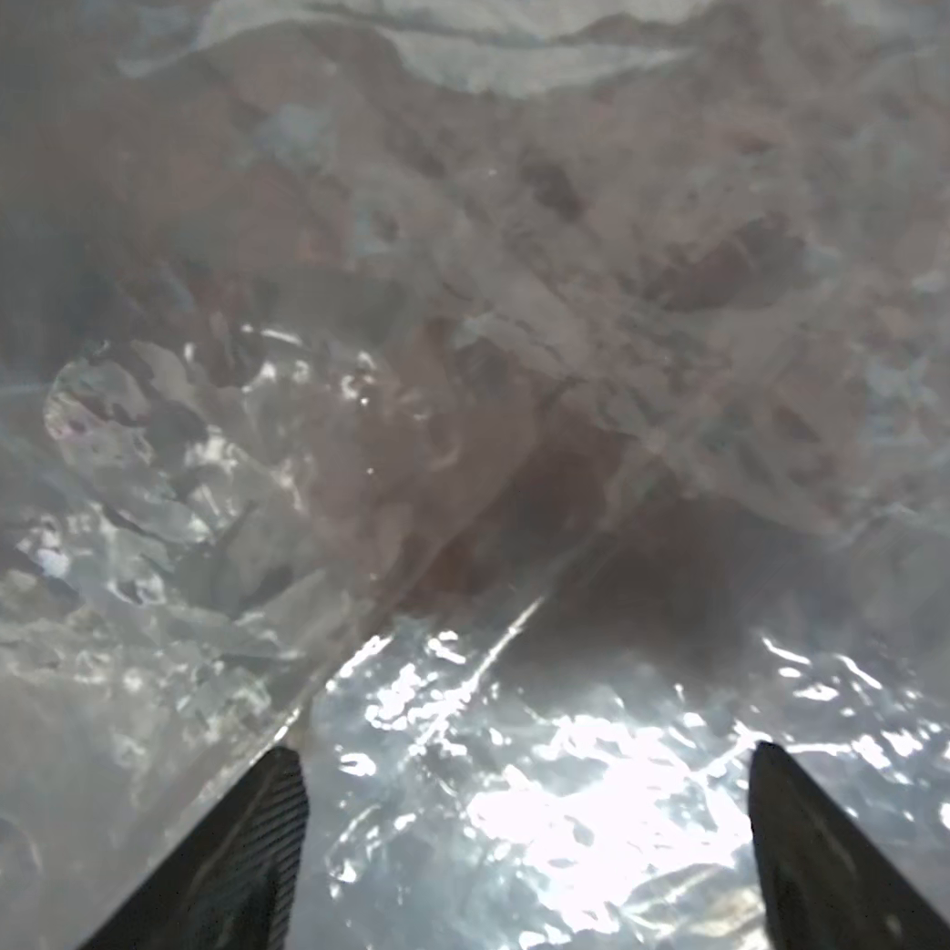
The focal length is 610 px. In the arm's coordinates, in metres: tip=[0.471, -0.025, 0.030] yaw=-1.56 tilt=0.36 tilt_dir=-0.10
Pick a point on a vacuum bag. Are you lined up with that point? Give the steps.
Vacuum bag: pixel (600, 797)
Spot straight below the gripper: (525, 729)
Error right in the picture ~ 0.013 m
Error up in the picture ~ -0.013 m
Picture right, in the arm's axes = (cos(yaw), sin(yaw)) = (cos(-1.56), sin(-1.56)) = (0.011, -1.000)
Picture up, in the arm's axes = (-sin(yaw), cos(yaw)) = (1.000, 0.011)
Move = error right * picture right + error up * picture up = 0.013 * (0.011, -1.000) + (-0.013) * (1.000, 0.011) = (-0.013, -0.013) m
Goal = tip + move = (0.471, -0.025) + (-0.013, -0.013) = (0.458, -0.038) m
Distance to move = sqrt((-0.013)**2 + (-0.013)**2) = 0.018 m
Lined up (within 0.02 m)? 0.018 < 0.02, so yes
